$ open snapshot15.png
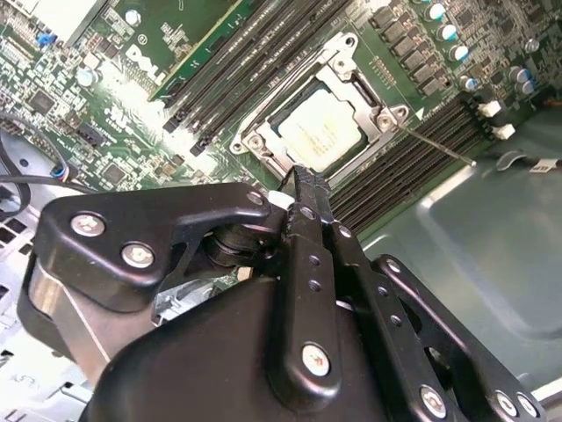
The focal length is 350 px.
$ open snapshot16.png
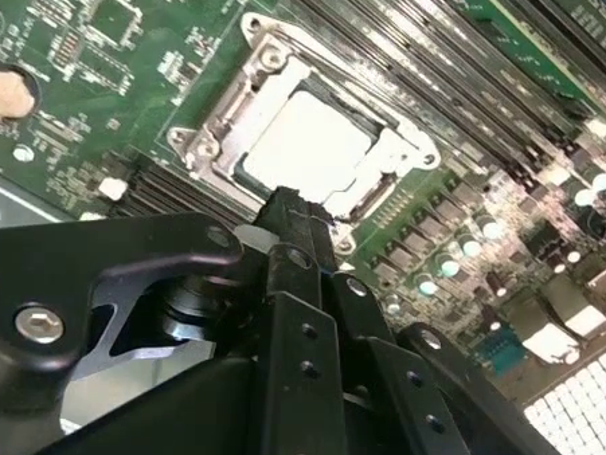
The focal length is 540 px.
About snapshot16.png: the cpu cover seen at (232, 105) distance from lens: 8.4 inches.
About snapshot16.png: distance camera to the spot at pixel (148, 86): 8.5 inches.
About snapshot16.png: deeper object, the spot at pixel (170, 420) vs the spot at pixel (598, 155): The spot at pixel (598, 155).
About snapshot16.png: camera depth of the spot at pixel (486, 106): 8.9 inches.
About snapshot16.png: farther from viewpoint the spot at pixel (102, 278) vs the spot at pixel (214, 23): The spot at pixel (214, 23).
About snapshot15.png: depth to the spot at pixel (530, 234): 7.1 inches.
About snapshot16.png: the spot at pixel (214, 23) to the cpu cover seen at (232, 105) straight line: 1.2 inches.
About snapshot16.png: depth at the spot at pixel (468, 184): 9.6 inches.
